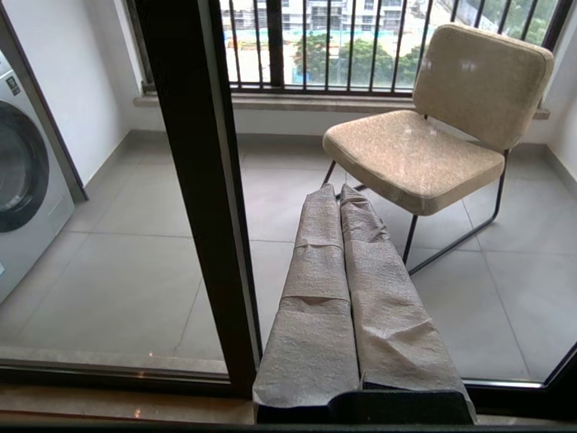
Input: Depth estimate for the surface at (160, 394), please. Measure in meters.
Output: roughly 1.160 m
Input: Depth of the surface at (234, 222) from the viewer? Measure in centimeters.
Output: roughly 73.0 cm
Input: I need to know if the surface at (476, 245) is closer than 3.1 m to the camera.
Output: yes
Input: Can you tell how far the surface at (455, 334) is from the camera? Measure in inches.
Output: roughly 50.0 in
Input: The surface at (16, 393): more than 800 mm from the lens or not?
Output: yes
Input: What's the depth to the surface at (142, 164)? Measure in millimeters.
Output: roughly 2010 mm
